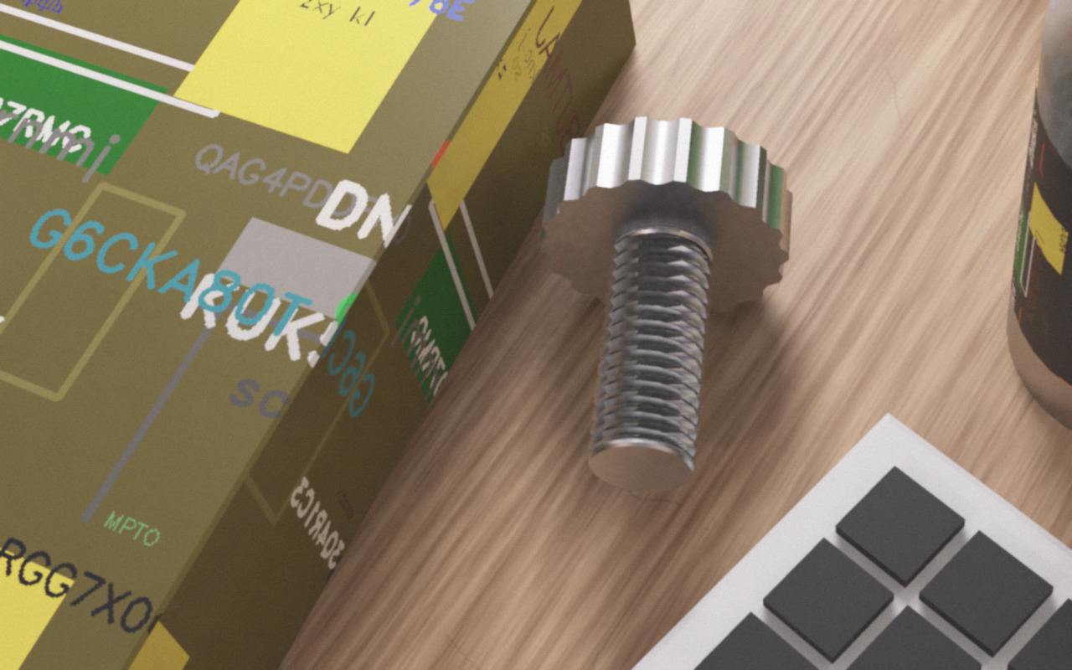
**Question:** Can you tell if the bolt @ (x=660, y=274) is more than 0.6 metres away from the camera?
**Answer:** no

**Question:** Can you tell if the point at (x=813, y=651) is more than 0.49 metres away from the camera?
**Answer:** no

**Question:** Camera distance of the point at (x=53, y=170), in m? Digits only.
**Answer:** 0.348

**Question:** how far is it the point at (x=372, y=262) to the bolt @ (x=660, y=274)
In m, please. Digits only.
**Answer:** 0.054

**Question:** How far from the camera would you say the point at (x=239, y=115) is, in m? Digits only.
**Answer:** 0.348

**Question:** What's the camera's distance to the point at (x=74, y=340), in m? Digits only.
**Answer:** 0.327

